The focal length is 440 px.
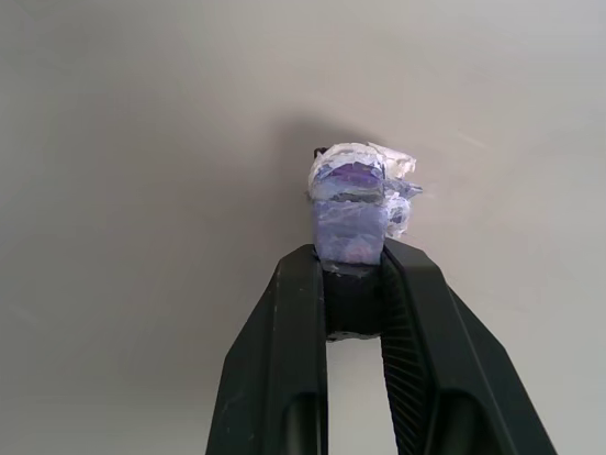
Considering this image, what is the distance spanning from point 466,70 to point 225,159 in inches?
2.62

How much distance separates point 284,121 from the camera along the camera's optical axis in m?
0.11

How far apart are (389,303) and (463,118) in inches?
2.35

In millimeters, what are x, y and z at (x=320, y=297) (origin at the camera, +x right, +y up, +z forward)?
(3, -11, 71)

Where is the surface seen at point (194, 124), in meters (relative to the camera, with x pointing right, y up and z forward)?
(-0.026, 0.025, 0.103)

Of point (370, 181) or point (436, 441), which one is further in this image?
point (370, 181)

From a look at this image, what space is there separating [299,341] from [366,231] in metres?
0.03

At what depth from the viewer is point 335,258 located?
8.3 centimetres

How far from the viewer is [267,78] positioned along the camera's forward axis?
0.347 ft

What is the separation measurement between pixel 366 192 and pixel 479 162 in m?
0.04

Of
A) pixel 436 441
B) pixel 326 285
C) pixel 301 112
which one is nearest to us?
pixel 436 441

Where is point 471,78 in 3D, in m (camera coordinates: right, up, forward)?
(0.044, 0.039, 0.111)

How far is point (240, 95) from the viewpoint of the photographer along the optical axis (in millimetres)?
105

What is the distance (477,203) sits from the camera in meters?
0.11

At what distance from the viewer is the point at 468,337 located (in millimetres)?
65

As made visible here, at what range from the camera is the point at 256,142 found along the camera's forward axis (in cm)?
10.5

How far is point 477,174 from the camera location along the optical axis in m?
0.11

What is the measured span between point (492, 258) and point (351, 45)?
0.07m

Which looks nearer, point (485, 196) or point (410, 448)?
point (410, 448)

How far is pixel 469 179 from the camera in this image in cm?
11.1

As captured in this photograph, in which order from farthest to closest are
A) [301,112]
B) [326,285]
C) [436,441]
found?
[301,112], [326,285], [436,441]
